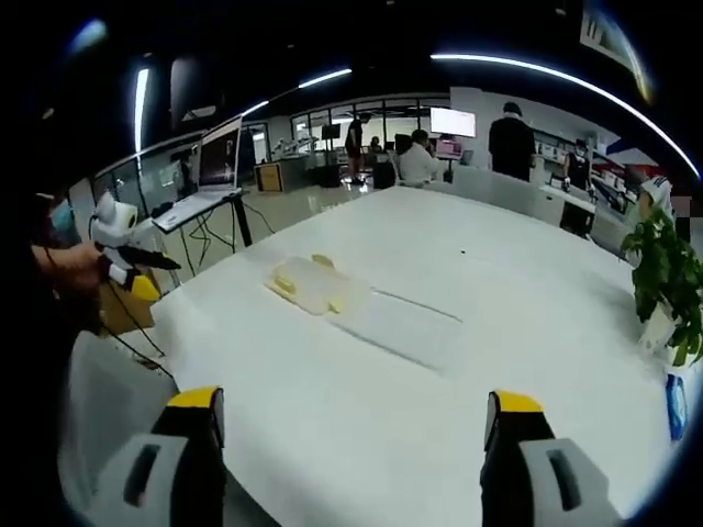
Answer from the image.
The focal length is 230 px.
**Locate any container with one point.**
x=308, y=283

